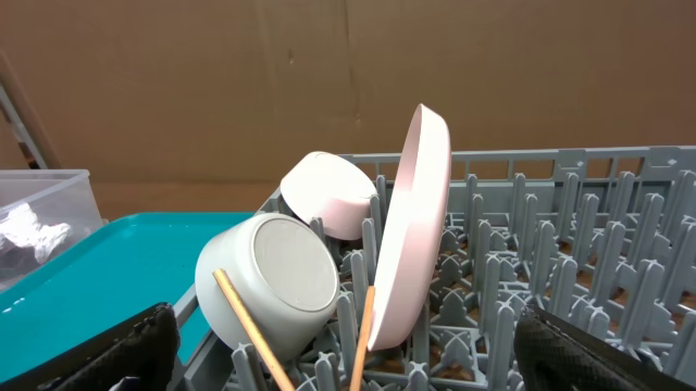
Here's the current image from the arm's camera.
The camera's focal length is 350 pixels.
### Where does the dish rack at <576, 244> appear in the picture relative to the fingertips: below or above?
Above.

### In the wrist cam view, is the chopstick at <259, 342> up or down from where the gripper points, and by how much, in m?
0.100 meters down.

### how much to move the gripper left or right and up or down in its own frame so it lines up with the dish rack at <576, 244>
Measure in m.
0.244 meters right; 0.131 meters down.

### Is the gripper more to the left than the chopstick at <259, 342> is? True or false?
False.

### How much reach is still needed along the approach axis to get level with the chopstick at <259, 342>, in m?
~0.085 meters.

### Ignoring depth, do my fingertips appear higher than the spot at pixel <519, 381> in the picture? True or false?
True.

